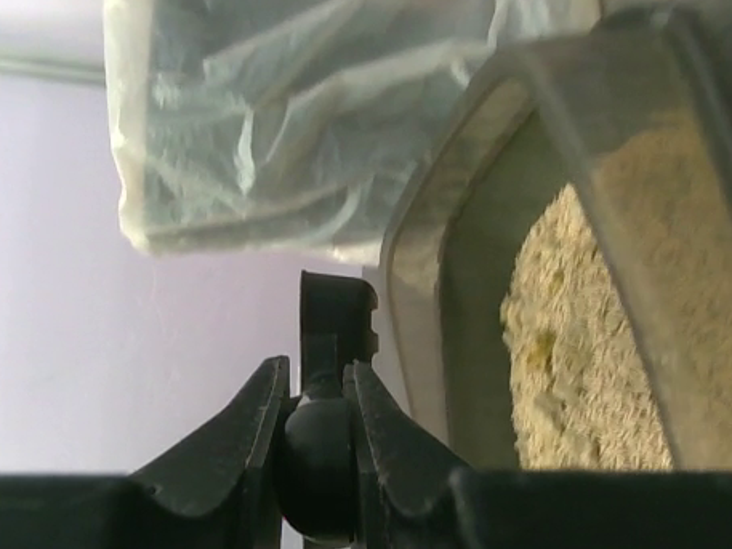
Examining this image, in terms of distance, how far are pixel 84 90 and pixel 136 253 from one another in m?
0.261

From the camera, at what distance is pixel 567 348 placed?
0.355 metres

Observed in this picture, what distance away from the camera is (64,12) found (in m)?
0.793

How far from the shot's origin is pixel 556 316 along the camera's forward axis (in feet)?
1.213

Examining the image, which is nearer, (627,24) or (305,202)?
(627,24)

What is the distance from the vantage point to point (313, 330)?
0.665ft

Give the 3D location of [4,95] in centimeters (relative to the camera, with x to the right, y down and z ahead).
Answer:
(-52.8, -26.2, 88.9)

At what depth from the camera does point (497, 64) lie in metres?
0.272

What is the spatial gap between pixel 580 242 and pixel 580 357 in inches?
2.68

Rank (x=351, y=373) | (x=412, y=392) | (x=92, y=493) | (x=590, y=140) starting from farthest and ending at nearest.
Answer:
1. (x=412, y=392)
2. (x=590, y=140)
3. (x=351, y=373)
4. (x=92, y=493)

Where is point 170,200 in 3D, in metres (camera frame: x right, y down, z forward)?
(-0.130, -0.049, 0.411)

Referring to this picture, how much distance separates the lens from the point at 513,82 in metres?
0.273

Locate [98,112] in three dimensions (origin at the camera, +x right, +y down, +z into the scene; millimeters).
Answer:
(-398, -241, 919)

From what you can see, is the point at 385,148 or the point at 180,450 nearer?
the point at 180,450

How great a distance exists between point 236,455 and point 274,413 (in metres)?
0.019

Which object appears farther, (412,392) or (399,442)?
(412,392)

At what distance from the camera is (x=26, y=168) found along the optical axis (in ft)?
2.877

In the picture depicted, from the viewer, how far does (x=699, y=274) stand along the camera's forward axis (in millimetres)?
199

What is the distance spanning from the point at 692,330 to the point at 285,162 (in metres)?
0.270

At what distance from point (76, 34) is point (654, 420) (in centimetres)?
85.8

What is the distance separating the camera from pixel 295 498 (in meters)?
0.102

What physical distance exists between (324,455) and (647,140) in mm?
177

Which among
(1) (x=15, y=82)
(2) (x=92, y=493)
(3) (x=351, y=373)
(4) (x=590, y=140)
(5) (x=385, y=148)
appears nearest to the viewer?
(2) (x=92, y=493)
